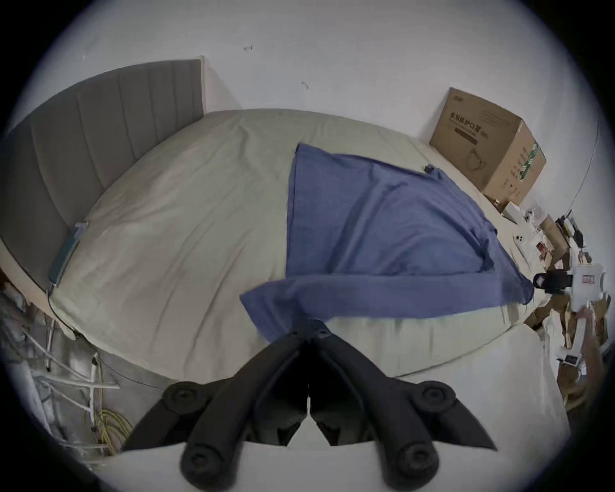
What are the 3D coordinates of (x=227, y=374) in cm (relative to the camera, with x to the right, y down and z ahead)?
(-7.6, 12.0, 13.4)

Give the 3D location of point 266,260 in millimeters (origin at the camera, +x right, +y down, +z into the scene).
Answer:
(-52, 17, 222)

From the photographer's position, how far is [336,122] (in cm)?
73.7

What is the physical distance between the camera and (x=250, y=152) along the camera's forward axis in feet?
1.339

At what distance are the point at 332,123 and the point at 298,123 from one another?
0.186m

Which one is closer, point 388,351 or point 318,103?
point 388,351

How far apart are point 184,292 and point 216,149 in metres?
0.410

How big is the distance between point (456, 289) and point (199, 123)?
103.9cm

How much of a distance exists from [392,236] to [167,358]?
34.7cm

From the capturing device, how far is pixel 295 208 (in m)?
0.288

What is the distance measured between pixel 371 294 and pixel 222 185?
12.17 inches

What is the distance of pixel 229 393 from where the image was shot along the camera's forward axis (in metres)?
0.046

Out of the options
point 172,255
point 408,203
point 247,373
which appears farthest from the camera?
point 408,203

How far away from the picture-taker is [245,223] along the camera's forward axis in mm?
255

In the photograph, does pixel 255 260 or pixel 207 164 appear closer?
pixel 255 260

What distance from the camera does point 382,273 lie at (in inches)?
9.04

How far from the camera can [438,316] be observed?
198mm

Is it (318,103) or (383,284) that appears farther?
(318,103)

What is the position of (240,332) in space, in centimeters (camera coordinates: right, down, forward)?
(-6.8, 8.7, 16.3)

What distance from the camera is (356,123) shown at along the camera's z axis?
2.665 ft

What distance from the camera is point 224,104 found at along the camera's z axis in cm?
77.2

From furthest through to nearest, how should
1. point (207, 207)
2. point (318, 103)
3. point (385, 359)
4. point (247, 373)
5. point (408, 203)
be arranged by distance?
point (318, 103)
point (408, 203)
point (207, 207)
point (385, 359)
point (247, 373)

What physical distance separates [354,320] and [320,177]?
28.2 centimetres
